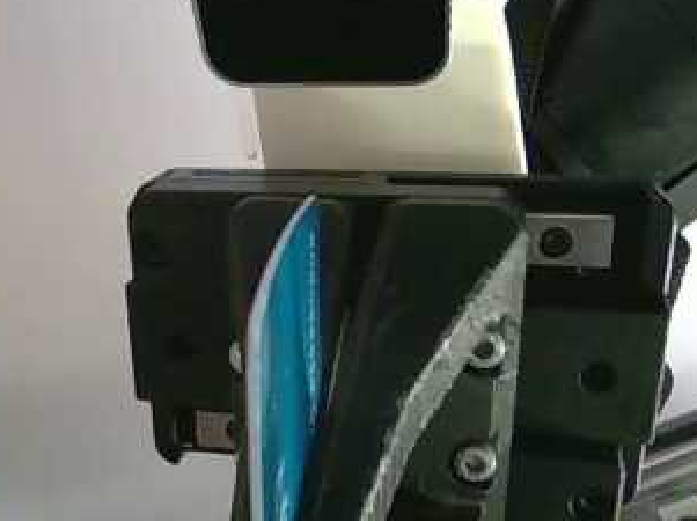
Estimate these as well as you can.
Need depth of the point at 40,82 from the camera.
Around 61.8 centimetres.

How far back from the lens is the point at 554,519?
Around 17.2 centimetres.

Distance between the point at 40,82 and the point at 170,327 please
Around 49.5 centimetres.

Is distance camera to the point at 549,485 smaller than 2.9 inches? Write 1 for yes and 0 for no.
0

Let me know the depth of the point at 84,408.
Around 72.1 centimetres.

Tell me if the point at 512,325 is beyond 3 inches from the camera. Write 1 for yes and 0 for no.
1

